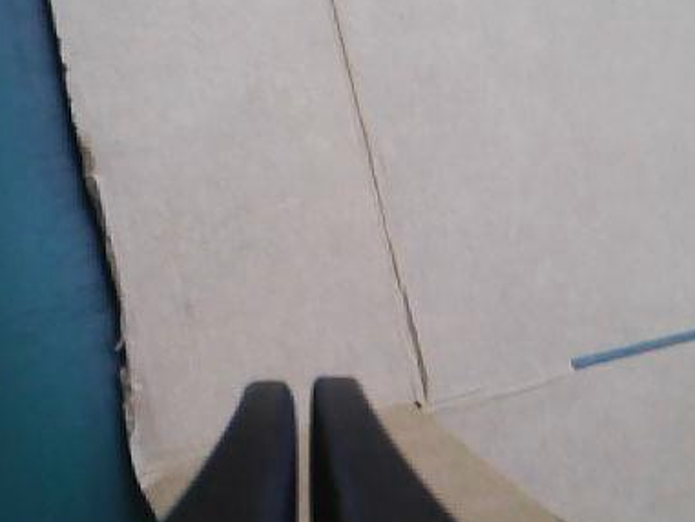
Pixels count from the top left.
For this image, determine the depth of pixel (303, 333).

About 30.5 centimetres.

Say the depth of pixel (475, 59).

About 34.1 centimetres.

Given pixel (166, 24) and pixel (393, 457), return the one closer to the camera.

Pixel (393, 457).

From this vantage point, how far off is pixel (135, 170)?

About 29.6 centimetres.

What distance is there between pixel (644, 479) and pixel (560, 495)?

About 3.4 centimetres.

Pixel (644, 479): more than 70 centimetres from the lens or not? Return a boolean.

False

